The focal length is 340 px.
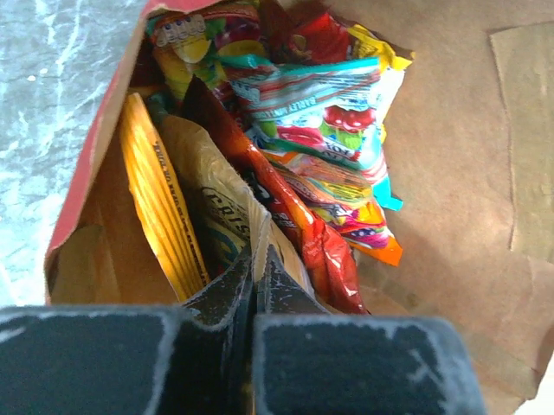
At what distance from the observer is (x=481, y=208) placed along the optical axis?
9.48 inches

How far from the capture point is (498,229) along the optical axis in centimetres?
23.4

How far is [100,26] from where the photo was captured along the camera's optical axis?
0.279m

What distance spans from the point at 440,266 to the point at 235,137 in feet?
0.646

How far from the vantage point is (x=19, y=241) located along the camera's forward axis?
0.971ft

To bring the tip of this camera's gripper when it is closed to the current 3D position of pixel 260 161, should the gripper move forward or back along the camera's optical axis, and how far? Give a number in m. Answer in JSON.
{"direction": "forward", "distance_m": 0.085}

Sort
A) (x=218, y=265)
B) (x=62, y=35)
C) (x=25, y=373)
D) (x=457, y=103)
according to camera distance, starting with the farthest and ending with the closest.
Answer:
(x=62, y=35) > (x=457, y=103) > (x=218, y=265) > (x=25, y=373)

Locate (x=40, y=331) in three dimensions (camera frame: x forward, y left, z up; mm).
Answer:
(33, 23, -12)

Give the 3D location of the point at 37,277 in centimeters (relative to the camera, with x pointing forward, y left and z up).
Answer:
(31.0, 22.1, -6.2)

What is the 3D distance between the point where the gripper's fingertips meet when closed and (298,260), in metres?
0.103

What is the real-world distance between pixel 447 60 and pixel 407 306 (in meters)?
0.207

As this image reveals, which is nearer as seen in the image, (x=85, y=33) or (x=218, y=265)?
(x=218, y=265)

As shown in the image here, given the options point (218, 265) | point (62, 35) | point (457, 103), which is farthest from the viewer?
point (62, 35)

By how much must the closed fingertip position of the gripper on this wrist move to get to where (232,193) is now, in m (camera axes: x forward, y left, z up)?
(0.008, 0.021, 0.026)

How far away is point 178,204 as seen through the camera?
140 mm

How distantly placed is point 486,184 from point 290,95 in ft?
0.487

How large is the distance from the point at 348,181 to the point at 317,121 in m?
0.050

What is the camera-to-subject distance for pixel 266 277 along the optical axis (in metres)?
0.101

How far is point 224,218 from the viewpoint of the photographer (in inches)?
6.66

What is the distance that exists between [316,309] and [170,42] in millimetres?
229

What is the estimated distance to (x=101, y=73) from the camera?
28.8 centimetres

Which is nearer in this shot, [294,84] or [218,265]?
[218,265]

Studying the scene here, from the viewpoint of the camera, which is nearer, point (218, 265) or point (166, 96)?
point (218, 265)

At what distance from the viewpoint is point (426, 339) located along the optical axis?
33 mm

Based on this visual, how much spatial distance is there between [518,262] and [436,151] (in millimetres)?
94

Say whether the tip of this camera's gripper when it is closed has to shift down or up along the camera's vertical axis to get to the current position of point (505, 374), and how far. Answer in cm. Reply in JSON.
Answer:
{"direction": "down", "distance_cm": 9.1}

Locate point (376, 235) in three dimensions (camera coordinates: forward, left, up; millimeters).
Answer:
(287, -85, -22)
